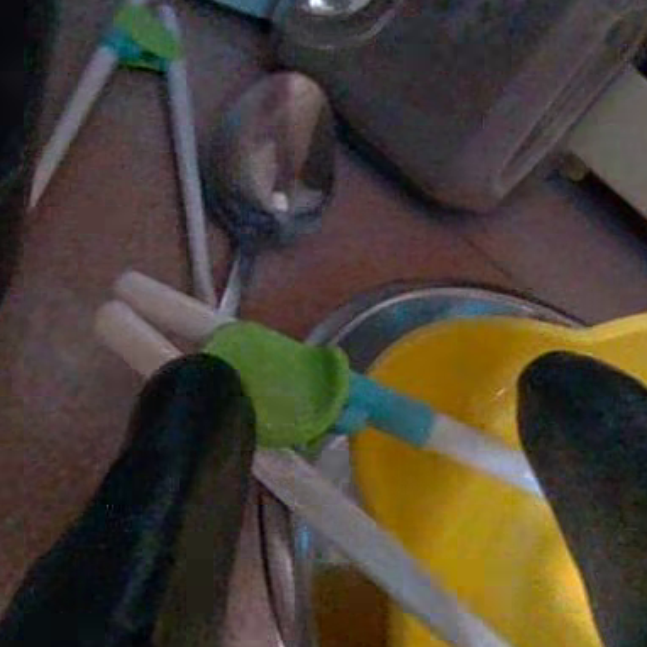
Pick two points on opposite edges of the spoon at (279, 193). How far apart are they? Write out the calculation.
Physical size ≈ 4.1 cm
Opposite edges: (205, 193), (331, 193)
Size in the image = 331 - 205 = 126 px
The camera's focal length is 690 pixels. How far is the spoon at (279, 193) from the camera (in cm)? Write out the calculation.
Distance from the camera = focal length × physical size / size in the image = 690 × 4.1 / 126 = 22.5 cm
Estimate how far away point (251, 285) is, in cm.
19.5
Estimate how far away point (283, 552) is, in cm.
13.5
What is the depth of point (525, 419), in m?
0.104
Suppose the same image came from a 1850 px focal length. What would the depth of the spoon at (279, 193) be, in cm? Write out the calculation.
Distance from the camera = focal length × physical size / size in the image = 1850 × 4.1 / 126 = 60.2 cm
